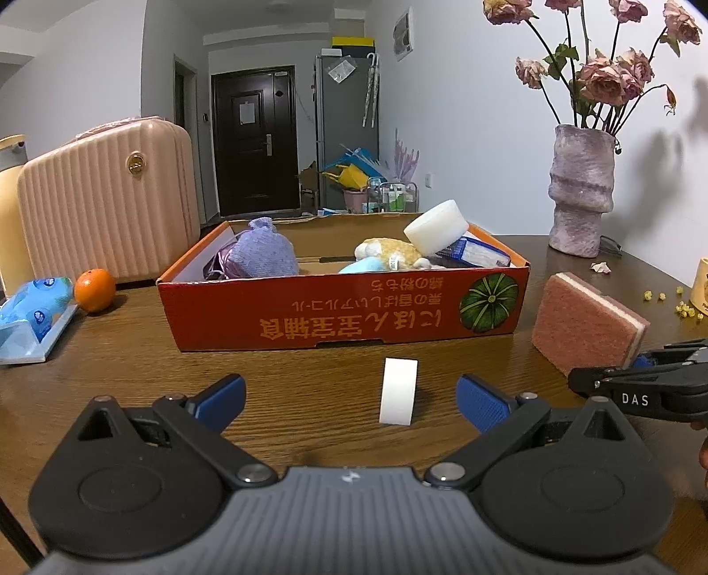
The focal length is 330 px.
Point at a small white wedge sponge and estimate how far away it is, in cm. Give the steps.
Pixel: (398, 391)
Opposite edges: (381, 390), (415, 393)
Span in pixels = √((415 − 381)² + (393 − 390)²) = 34 px
Actual span ≈ 2.1 cm
Depth = focal length × actual span ÷ span in pixels = 330 × 2.1 ÷ 34 = 20.4 cm
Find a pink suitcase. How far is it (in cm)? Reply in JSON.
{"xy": [110, 199], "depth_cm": 35.2}
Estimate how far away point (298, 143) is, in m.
4.258
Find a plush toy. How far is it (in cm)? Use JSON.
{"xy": [389, 251], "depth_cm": 31.2}
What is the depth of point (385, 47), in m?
2.169
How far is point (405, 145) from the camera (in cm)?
210.1
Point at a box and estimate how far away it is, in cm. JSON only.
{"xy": [345, 313], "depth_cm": 27.0}
